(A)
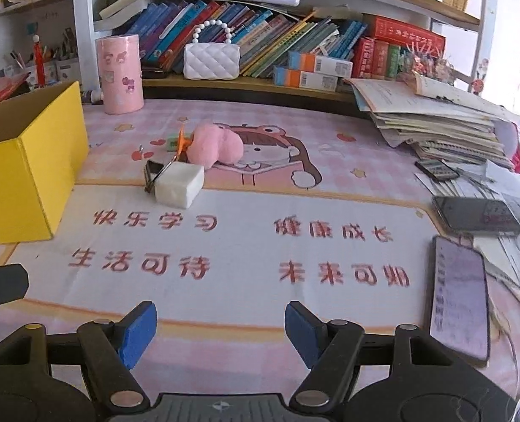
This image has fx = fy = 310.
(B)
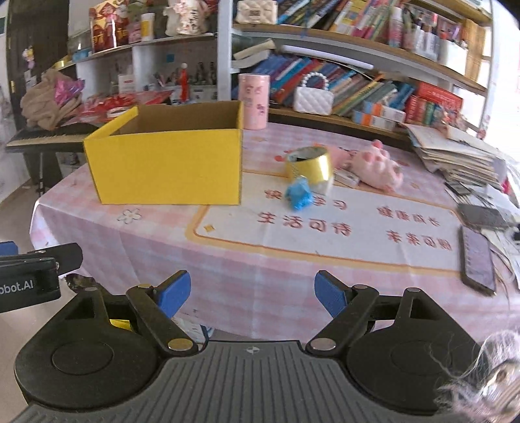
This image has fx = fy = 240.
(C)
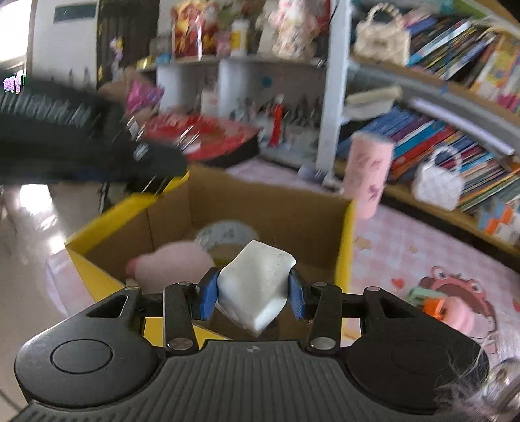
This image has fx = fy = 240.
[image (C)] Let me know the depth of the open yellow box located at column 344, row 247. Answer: The depth is 216 mm.
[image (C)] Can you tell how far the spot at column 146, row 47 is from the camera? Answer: About 1213 mm from the camera.
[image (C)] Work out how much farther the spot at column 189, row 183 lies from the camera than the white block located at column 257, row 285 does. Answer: Roughly 233 mm.
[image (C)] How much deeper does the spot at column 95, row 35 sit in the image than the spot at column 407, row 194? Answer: 1012 mm farther.
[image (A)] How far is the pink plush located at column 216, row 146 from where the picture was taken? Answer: Roughly 406 mm from the viewpoint.
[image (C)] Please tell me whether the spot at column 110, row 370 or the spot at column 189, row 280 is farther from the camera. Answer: The spot at column 189, row 280 sits farther back.
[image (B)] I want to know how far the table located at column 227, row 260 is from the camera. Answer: It's roughly 286 mm from the lens.
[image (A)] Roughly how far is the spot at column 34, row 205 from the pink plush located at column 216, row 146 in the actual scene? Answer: Best guess: 237 mm.
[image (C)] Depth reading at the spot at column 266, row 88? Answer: The camera is 895 mm from the spot at column 266, row 88.
